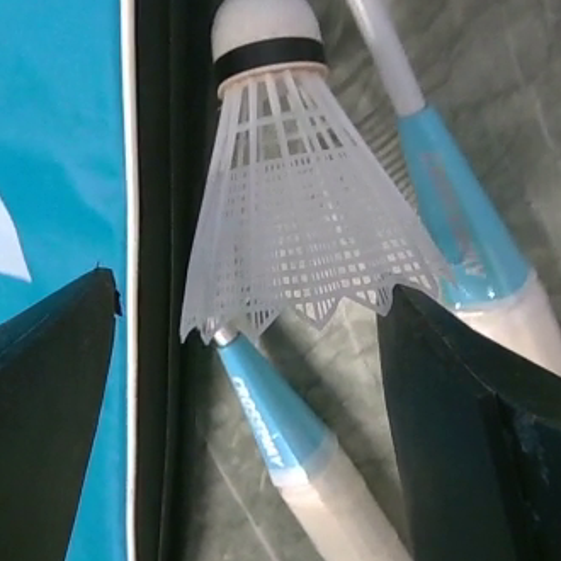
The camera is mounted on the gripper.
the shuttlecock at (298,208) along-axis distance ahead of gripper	1.0 cm
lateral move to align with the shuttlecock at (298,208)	Right 1.2 cm
